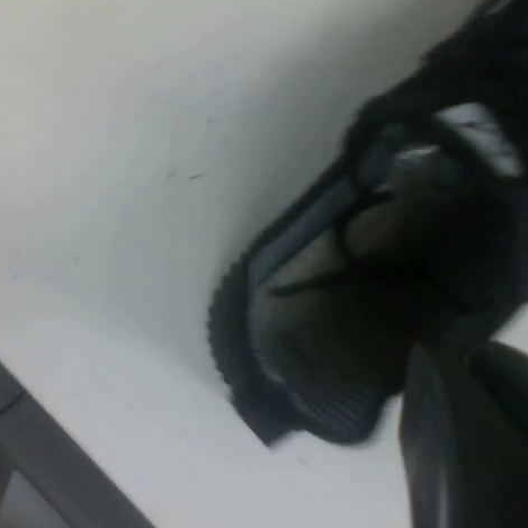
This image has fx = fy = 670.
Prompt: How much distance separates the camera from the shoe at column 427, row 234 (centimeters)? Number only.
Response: 27.1

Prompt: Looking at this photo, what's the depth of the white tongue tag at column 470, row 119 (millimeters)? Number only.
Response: 257

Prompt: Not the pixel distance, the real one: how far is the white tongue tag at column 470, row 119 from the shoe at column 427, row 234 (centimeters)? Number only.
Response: 4.6

